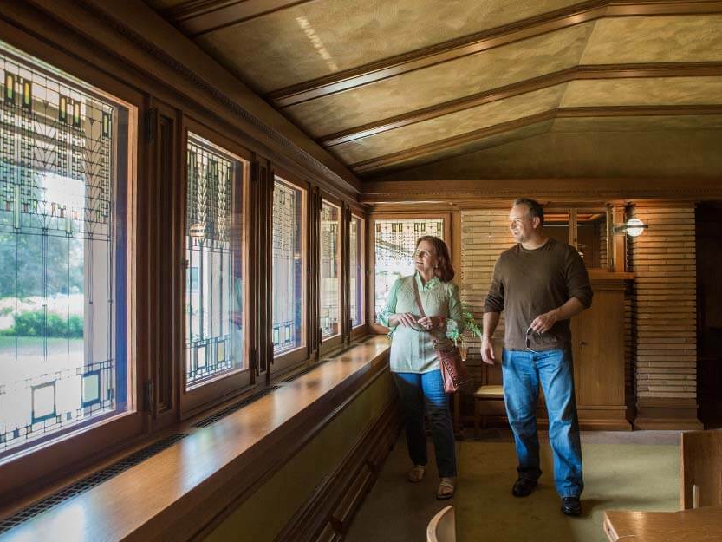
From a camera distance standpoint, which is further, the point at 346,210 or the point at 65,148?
the point at 346,210

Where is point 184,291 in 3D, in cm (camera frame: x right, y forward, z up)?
(-67, 224, -8)

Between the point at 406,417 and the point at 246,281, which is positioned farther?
the point at 406,417

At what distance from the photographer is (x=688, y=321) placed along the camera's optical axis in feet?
17.7

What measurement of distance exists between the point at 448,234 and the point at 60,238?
14.8 ft

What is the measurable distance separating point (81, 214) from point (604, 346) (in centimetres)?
481

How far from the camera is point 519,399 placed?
3.55 metres

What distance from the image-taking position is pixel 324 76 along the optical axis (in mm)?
3020

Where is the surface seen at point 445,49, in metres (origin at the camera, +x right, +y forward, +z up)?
(0.45, 3.12, 1.19)

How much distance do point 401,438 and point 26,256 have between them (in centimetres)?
405

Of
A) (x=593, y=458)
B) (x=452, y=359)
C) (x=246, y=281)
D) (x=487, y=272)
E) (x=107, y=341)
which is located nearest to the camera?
(x=107, y=341)

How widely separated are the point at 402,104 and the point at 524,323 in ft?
5.41

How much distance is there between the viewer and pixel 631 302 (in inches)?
219

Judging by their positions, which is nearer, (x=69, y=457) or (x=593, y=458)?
(x=69, y=457)

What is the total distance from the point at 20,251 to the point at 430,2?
77.3 inches

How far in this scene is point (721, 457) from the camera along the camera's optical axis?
2036 mm

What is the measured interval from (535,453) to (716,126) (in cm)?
391

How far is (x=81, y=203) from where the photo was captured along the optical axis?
1.77 metres

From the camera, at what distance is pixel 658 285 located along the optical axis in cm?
546

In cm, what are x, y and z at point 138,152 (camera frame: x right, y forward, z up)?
(-76, 203, 41)

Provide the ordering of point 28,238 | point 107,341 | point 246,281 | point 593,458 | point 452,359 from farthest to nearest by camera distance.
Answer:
point 593,458 → point 452,359 → point 246,281 → point 107,341 → point 28,238

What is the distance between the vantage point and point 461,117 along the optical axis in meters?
4.57

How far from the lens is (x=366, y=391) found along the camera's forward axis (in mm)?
4221
